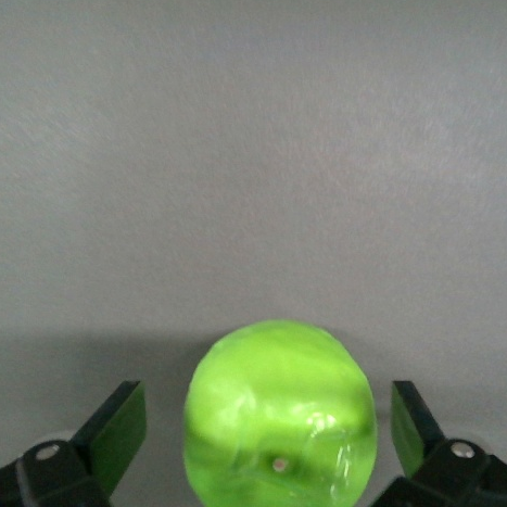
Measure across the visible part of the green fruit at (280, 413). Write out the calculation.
Physical size ≈ 6.6 cm
Opposite edges: (185, 413), (374, 413)
Size in pixels = 374 − 185 = 189 px
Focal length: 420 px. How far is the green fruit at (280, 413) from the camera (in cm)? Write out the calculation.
Depth = focal length × physical size / size in pixels = 420 × 6.6 / 189 = 14.7 cm
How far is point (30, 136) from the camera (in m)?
0.203
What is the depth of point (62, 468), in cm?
9.9
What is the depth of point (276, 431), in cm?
13.3
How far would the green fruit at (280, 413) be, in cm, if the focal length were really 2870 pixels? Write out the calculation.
Depth = focal length × physical size / size in pixels = 2870 × 6.6 / 189 = 100.2 cm
